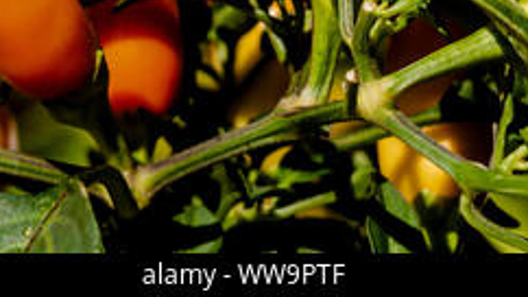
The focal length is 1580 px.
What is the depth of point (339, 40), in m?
0.233
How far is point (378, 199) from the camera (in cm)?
24.3
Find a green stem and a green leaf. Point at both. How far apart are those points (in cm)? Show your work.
Green stem: at (234, 145), depth ~ 23.1 cm
Green leaf: at (9, 223), depth ~ 21.9 cm
Gap across the image ~ 3.3 cm
Depth gap = 23.1 - 21.9 = 1.2 cm
Distance = sqrt(gap across the image**2 + depth gap**2) = sqrt(3.3**2 + 1.2**2) = 3.5 cm
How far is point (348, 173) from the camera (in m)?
0.250
